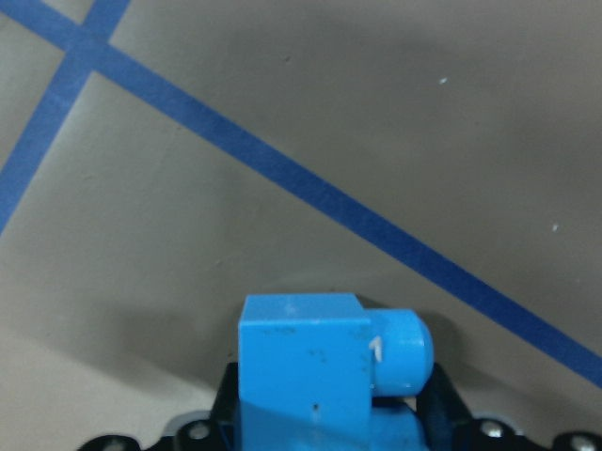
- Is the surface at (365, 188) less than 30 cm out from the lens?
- yep
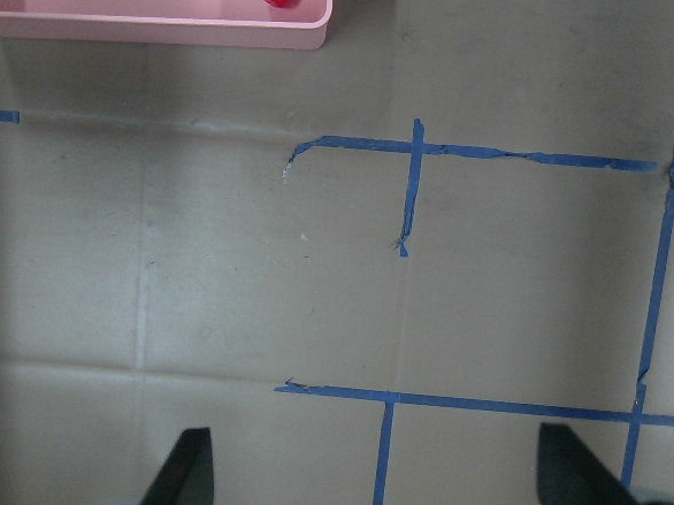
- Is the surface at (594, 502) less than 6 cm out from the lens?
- nope
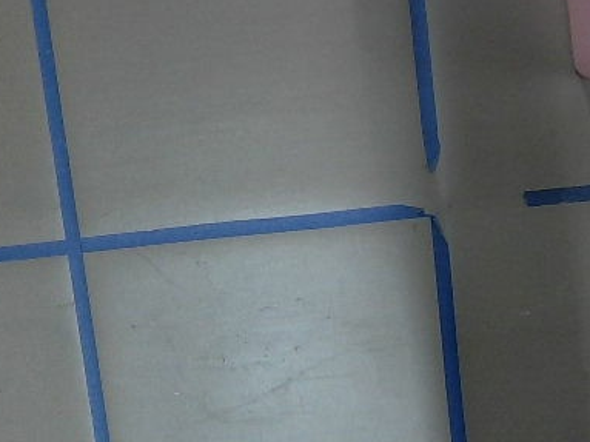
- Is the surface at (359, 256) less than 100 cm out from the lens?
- yep
